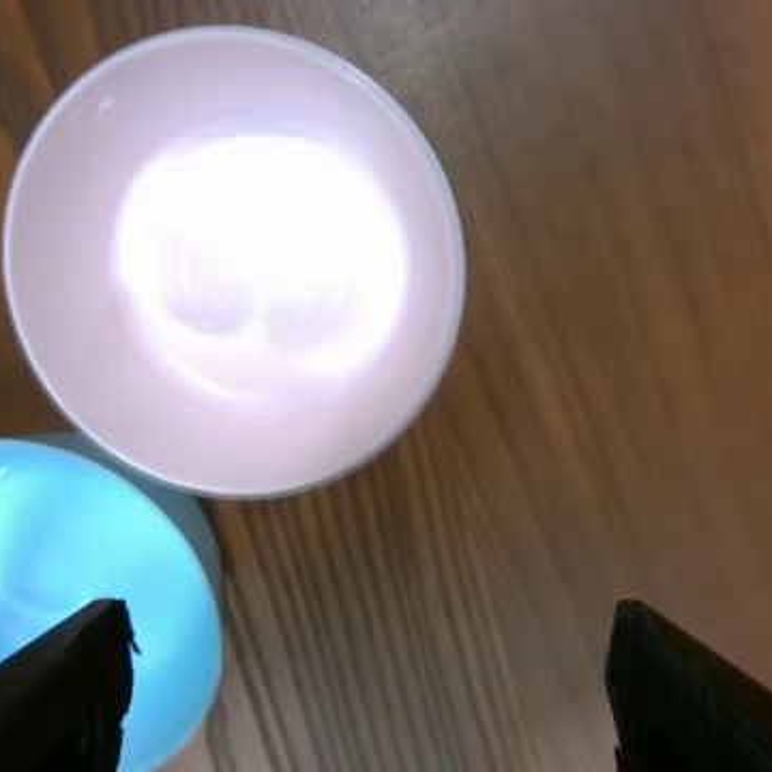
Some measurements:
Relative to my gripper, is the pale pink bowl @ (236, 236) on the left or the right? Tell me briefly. Compared with the jaws, the pale pink bowl @ (236, 236) is off to the left.
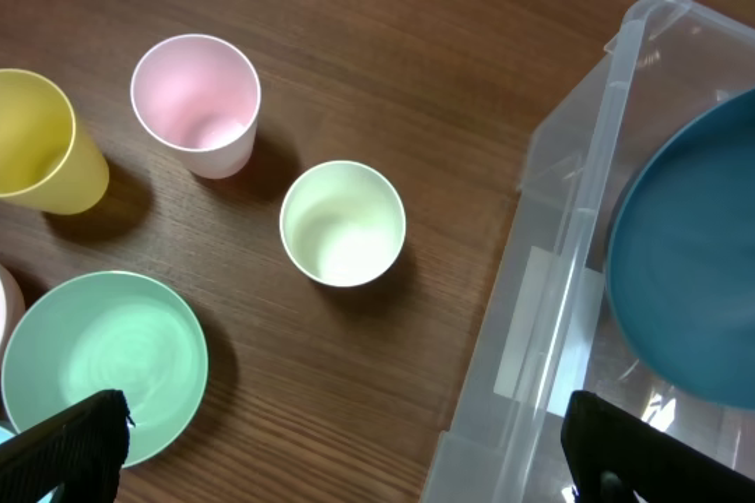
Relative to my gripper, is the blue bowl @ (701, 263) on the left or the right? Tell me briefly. Compared with the jaws, the blue bowl @ (701, 263) is off to the right.
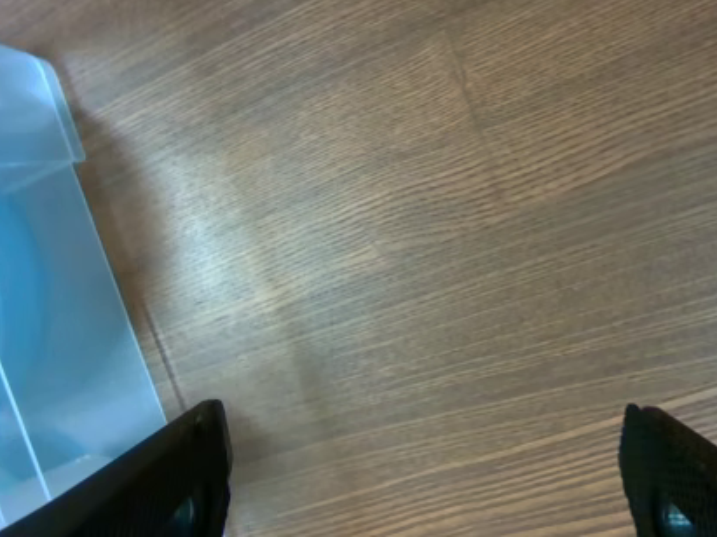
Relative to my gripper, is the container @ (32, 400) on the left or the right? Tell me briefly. Compared with the jaws, the container @ (32, 400) is off to the left.
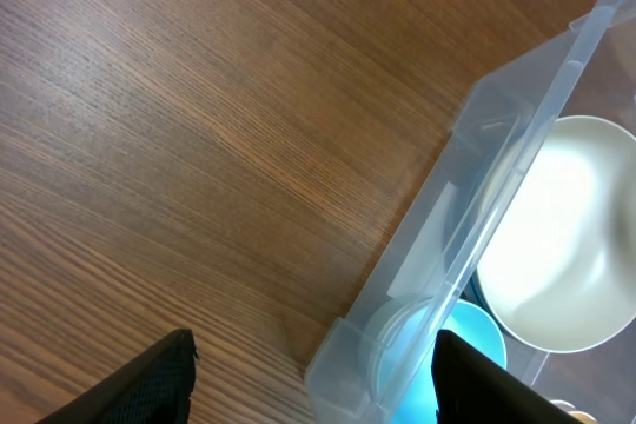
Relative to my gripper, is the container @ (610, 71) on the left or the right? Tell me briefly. Compared with the jaws, the container @ (610, 71) is off to the right.
